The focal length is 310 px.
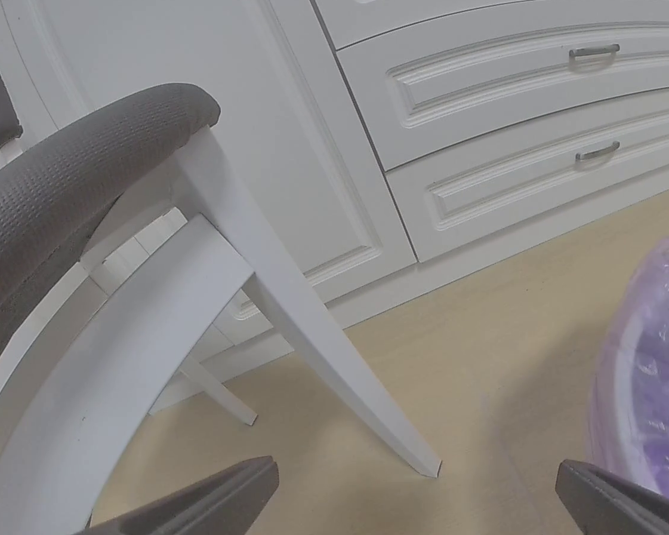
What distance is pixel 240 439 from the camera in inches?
21.02

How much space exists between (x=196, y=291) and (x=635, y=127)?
2.443 ft

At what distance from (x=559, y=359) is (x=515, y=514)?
0.754ft

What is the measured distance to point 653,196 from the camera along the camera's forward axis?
480mm

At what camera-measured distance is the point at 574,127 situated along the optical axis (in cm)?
41.4

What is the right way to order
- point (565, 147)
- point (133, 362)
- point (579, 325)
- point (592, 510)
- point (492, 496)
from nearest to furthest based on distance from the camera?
1. point (592, 510)
2. point (133, 362)
3. point (492, 496)
4. point (579, 325)
5. point (565, 147)

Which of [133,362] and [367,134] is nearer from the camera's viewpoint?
[133,362]

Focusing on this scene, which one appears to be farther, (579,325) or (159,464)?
(159,464)

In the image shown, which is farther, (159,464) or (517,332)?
(159,464)

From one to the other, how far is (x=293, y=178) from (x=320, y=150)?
5.6cm

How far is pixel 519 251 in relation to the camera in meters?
0.554

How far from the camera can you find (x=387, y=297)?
594 millimetres

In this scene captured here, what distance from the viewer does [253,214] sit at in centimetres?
16.0

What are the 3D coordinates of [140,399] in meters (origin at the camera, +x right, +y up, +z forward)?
(-0.077, -0.047, 0.107)

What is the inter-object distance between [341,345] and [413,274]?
15.61 inches

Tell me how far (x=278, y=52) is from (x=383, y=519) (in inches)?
24.09

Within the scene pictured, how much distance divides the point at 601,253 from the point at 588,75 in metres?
0.329

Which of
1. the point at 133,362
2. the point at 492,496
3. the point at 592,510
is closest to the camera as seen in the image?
the point at 592,510

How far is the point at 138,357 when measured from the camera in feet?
0.360

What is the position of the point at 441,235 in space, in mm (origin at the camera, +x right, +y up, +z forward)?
(185, 59, 521)

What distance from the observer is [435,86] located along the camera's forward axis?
0.396 metres

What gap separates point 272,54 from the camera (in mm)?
377

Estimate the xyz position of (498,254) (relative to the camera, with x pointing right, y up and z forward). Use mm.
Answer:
(321, 33, 557)
